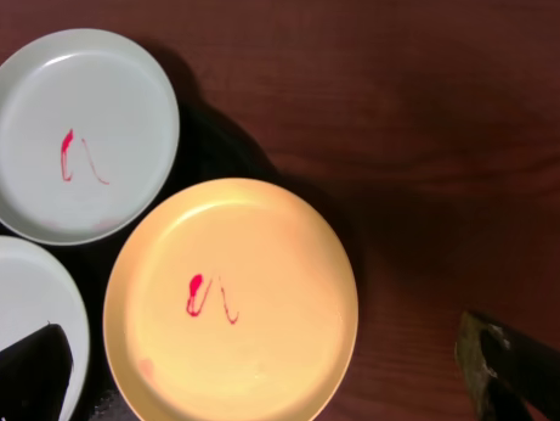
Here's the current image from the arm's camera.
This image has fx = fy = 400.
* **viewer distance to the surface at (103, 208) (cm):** 31.8
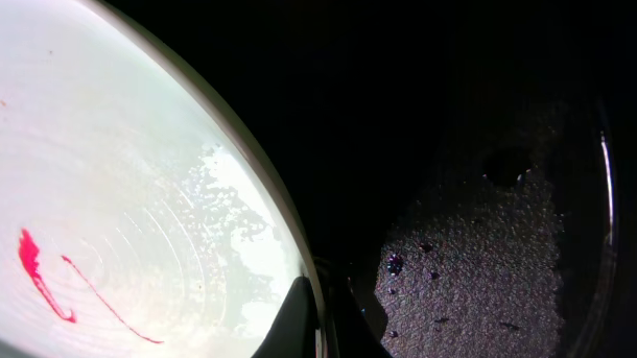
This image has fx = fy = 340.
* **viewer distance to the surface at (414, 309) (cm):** 10.5
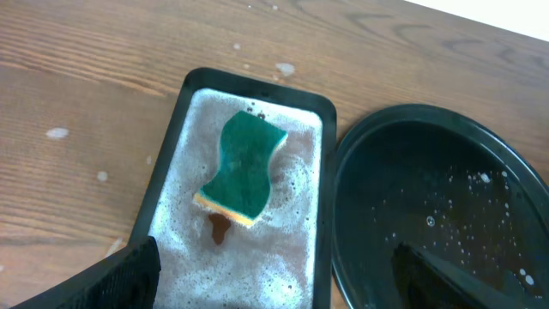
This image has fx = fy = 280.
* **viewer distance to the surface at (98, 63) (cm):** 34.8
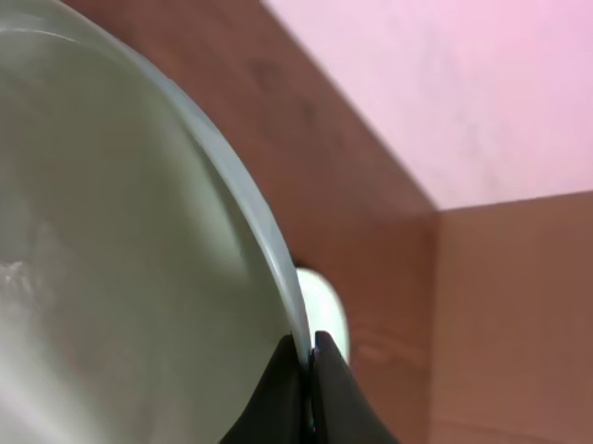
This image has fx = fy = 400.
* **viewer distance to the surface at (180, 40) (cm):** 37.8
